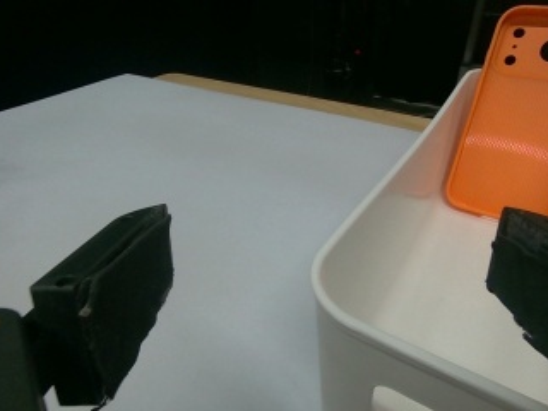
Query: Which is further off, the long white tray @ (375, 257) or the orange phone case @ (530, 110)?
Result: The orange phone case
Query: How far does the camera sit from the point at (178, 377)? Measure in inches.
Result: About 7.4 inches
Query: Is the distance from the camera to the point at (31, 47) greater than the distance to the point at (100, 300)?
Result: Yes
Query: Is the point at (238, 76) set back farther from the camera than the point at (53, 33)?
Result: Yes
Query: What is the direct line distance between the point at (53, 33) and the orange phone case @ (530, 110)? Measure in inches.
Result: About 46.3 inches
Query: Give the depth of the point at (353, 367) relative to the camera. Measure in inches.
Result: About 3.6 inches
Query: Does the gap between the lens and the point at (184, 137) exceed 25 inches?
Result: No
